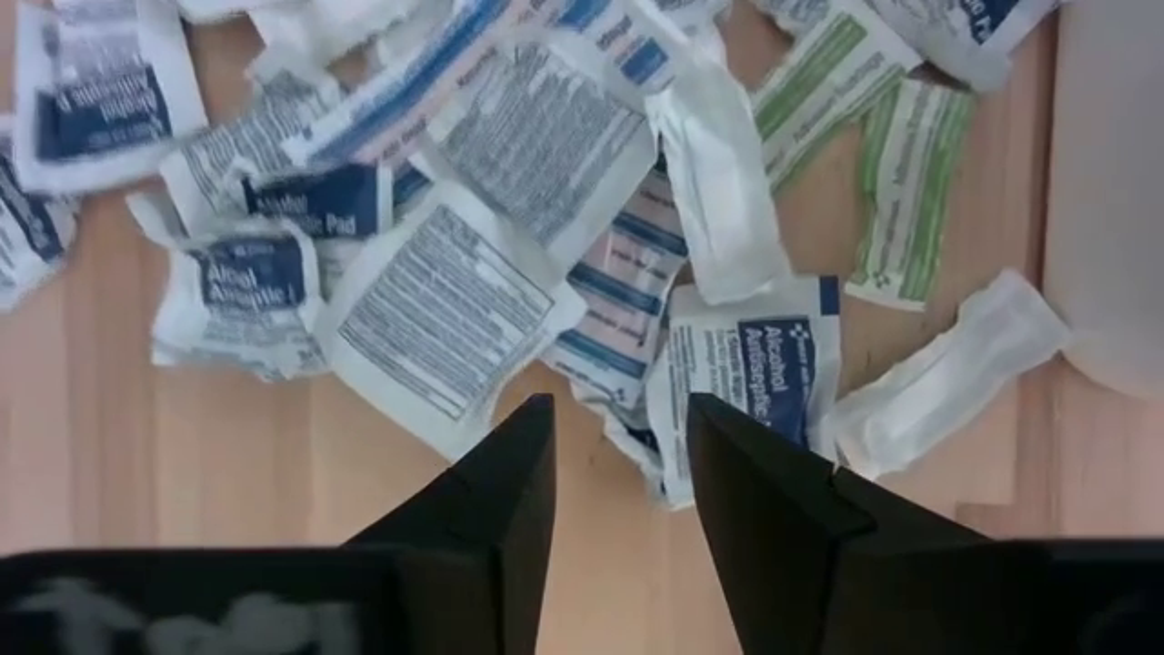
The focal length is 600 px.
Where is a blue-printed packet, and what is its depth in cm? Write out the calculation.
Position in the image: (753, 348)
Edges: (648, 399), (837, 384)
Apparent size = √((837 - 648)² + (399 - 384)²) = 190 px
Real size ≈ 4.6 cm
Depth = focal length · real size / apparent size = 600 · 4.6 / 190 = 14.5 cm
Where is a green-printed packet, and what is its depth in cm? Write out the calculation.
Position in the image: (919, 119)
Edges: (877, 302), (925, 83)
Apparent size = √((925 - 877)² + (302 - 83)²) = 224 px
Real size ≈ 5.3 cm
Depth = focal length · real size / apparent size = 600 · 5.3 / 224 = 14.2 cm
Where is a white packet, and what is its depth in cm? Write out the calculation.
Position in the image: (899, 415)
Edges: (847, 457), (1043, 301)
Apparent size = √((1043 - 847)² + (457 - 301)²) = 251 px
Real size ≈ 5.9 cm
Depth = focal length · real size / apparent size = 600 · 5.9 / 251 = 14.1 cm
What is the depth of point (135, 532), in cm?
16.5
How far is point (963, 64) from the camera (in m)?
0.138
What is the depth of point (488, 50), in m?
0.134
